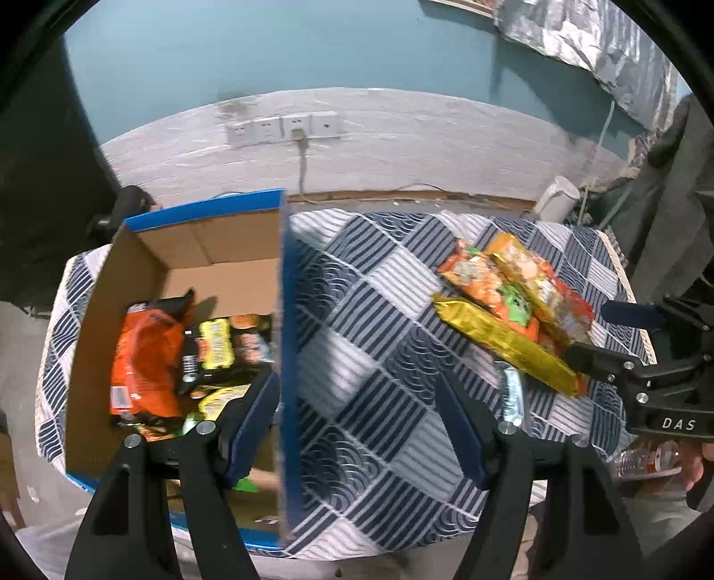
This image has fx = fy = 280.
Relative to the camera, the spot at 501,457 sits at a depth of 6.1 cm.
Relative to the camera, the spot at 306,182 sits at a depth of 85.4 cm.
Relative to the camera, the blue-and-white checked cloth located at 379,339 sits at a depth of 28.5 cm.
Relative to the camera, the spot at 469,151 sits at a depth of 75.8 cm.
Relative to the camera, the orange bag located at 143,362 sits at a depth of 20.2 cm.
Relative to the camera, the spot at 514,117 sits at a depth of 61.5 cm.
From the lens, the spot at 195,105 is about 52.7 cm away.
The white jug located at 557,200 lies at roughly 72.7 cm from the camera.
